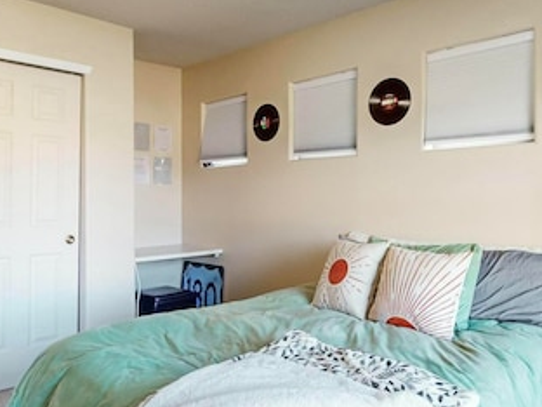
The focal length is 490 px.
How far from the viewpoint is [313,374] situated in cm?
136

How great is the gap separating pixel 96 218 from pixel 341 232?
1651mm

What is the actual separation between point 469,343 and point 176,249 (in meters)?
2.60

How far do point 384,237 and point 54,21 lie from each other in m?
2.49

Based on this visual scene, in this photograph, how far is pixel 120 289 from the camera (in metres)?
3.39

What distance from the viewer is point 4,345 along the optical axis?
288 centimetres

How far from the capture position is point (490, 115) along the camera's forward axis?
2.82 m

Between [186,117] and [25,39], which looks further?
[186,117]

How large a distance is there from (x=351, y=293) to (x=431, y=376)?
3.33ft

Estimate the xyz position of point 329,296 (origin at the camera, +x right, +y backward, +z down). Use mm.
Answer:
(273, -2522, 461)

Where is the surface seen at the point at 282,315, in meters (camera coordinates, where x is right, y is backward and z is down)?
(0.04, -2.31, 0.51)

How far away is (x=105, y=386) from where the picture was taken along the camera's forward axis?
1.50 m

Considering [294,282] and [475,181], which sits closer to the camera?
[475,181]

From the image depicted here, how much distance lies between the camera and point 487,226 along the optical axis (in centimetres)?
281

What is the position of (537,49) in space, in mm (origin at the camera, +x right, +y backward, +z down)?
(1308, -2652, -771)

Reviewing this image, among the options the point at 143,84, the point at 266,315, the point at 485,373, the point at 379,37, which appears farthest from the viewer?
the point at 143,84

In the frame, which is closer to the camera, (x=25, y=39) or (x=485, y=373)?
(x=485, y=373)

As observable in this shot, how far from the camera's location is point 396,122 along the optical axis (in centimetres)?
315

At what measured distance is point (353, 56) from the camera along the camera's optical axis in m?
3.33

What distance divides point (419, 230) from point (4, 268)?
98.9 inches

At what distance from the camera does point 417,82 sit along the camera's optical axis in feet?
10.0

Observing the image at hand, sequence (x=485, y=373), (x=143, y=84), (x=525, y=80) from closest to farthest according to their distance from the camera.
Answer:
1. (x=485, y=373)
2. (x=525, y=80)
3. (x=143, y=84)

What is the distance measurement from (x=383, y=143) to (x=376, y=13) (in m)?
0.82
